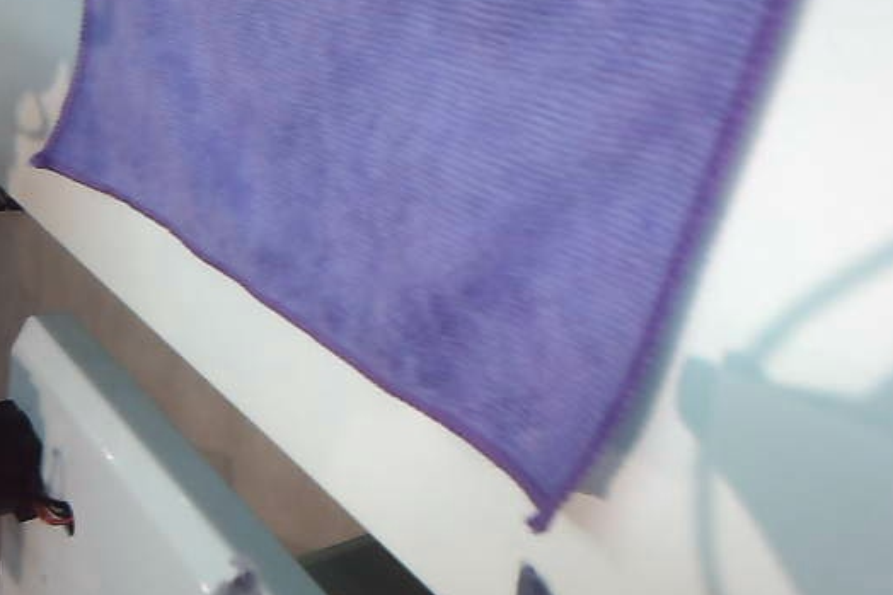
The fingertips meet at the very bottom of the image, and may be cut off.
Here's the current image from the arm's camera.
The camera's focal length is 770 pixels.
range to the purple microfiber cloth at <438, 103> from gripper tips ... 13.6 cm
